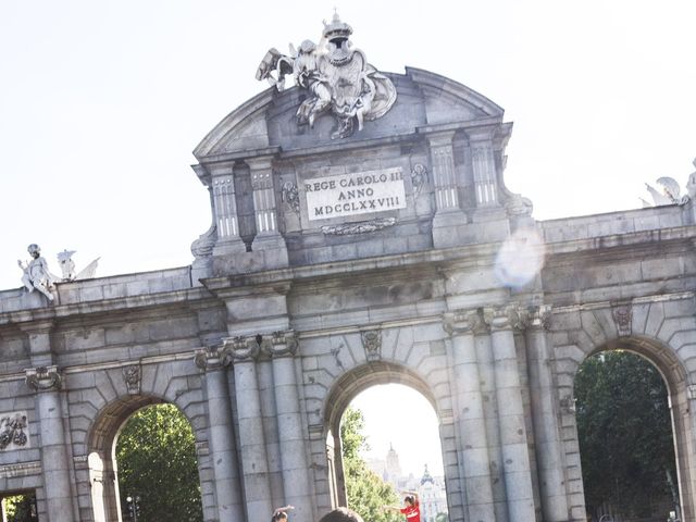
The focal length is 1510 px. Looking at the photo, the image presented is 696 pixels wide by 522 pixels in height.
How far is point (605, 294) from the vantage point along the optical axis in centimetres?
3197

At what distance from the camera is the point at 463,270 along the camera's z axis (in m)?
31.2

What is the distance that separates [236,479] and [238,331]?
3.16 m

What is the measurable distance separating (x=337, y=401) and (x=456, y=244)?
15.8 feet

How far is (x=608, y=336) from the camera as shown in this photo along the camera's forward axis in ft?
105

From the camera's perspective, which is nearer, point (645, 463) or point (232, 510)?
point (232, 510)

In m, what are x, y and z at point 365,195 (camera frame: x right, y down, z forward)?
(0.38, -1.39, 31.84)

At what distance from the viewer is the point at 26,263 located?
3341 cm

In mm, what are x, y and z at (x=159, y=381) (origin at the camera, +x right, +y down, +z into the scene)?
(-4117, 2622, 32875)

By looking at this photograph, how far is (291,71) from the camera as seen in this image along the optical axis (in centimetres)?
3231

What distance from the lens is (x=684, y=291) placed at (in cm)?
3186

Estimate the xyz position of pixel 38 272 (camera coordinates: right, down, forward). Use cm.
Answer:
(-681, 25, 3319)

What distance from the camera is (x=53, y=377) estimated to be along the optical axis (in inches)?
1291

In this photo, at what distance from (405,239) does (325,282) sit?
1892 millimetres

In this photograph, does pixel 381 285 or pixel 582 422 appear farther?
pixel 582 422

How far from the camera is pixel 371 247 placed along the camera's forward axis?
104 ft

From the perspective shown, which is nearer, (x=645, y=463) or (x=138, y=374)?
(x=138, y=374)

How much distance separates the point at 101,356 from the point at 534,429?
31.3ft

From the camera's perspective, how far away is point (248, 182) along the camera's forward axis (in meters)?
32.1

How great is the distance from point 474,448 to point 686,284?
5784 millimetres

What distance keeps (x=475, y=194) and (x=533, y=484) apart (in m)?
6.15
